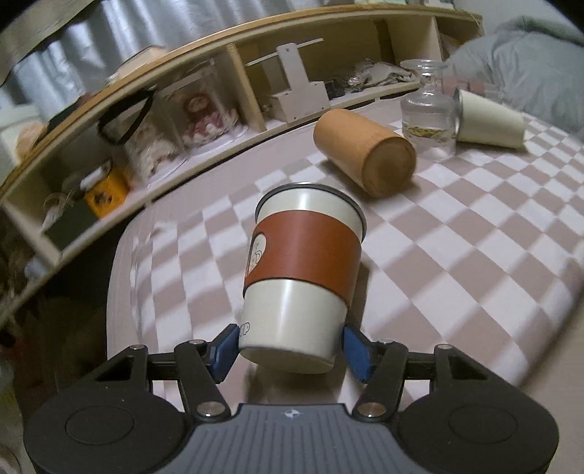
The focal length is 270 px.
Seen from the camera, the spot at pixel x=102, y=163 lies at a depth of 0.623 m.
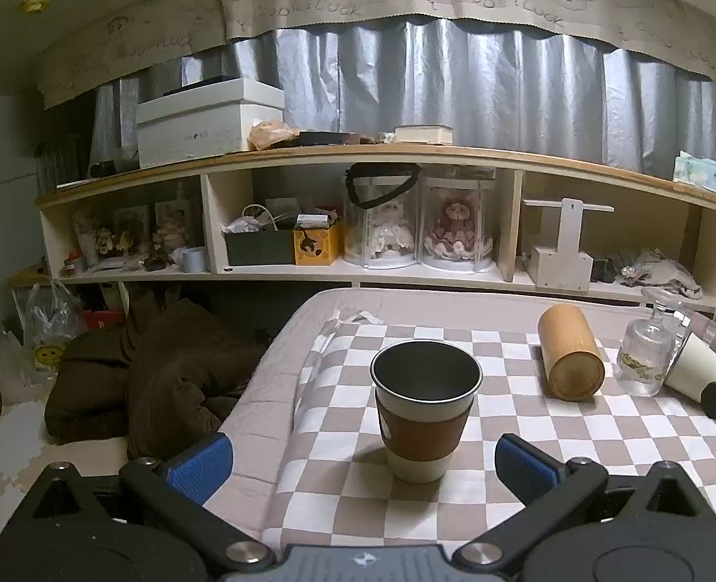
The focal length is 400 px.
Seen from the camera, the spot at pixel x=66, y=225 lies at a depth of 1.075 m.
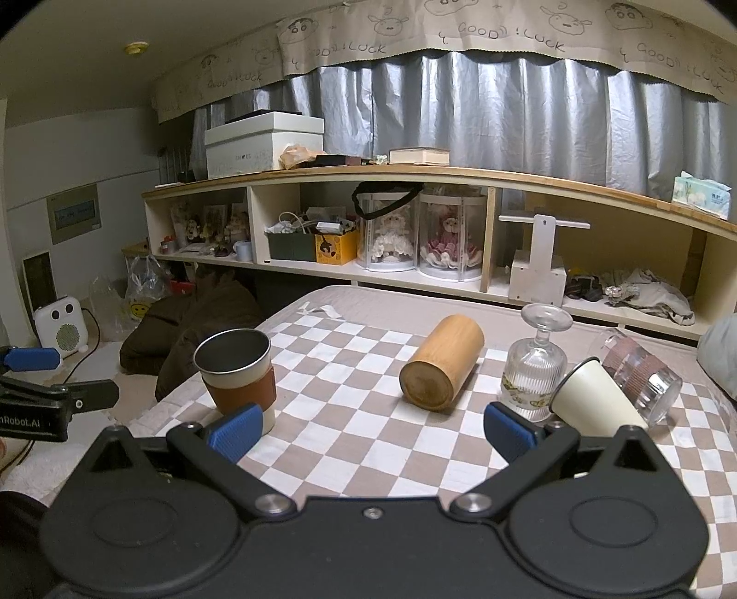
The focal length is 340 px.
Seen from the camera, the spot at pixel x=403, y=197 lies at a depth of 0.844 m.
